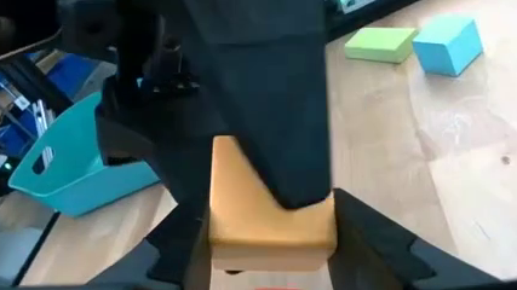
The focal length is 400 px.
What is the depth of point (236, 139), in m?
0.083
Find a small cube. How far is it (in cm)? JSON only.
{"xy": [448, 42], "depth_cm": 26.4}
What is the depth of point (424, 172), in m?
0.235
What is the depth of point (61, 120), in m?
0.509
